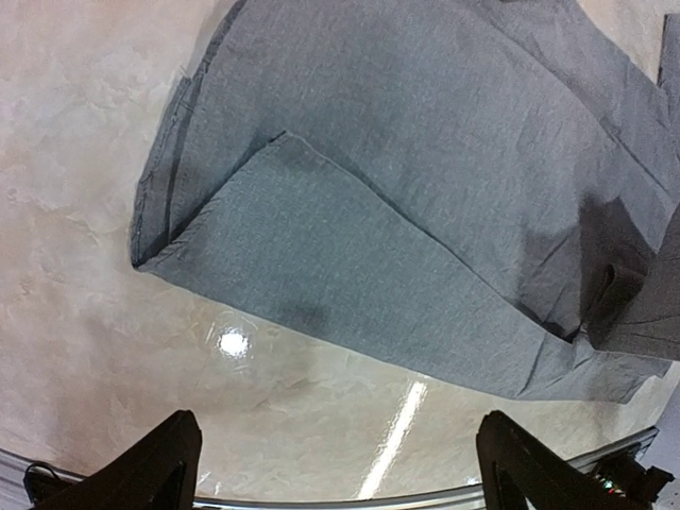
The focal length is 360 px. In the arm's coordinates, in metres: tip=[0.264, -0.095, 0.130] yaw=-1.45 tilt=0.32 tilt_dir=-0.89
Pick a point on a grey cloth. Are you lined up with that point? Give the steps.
Grey cloth: at (475, 169)
Where the gripper would land: (282, 289)
Offset right in the picture ≈ 0.129 m
Offset up in the picture ≈ 0.068 m
Picture right, in the arm's axes = (cos(yaw), sin(yaw)) = (cos(-1.45), sin(-1.45)) = (0.121, -0.993)
Picture up, in the arm's axes = (-sin(yaw), cos(yaw)) = (0.993, 0.121)
Move = offset right × picture right + offset up × picture up = 0.129 × (0.121, -0.993) + 0.068 × (0.993, 0.121) = (0.083, -0.120) m
Goal = tip + move = (0.264, -0.095) + (0.083, -0.120) = (0.347, -0.215) m
Distance to move = √(0.083² + (-0.120)²) = 0.146 m
Lined up (within 0.02 m)? 0.146 ≥ 0.02, so no
